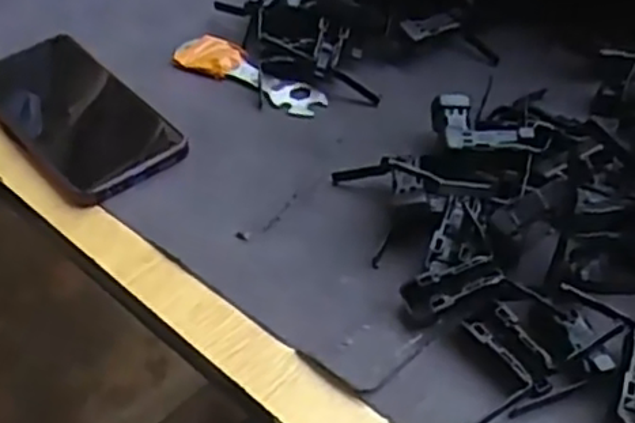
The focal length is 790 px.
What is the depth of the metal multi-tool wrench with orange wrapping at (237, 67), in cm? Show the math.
Edges: (181, 44), (325, 105)
Physical size ≈ 10.5 cm
Size in the image = √((325 − 181)² + (105 − 44)²) = 156 px
Depth = focal length × physical size / size in the image = 790 × 10.5 / 156 = 53.2 cm
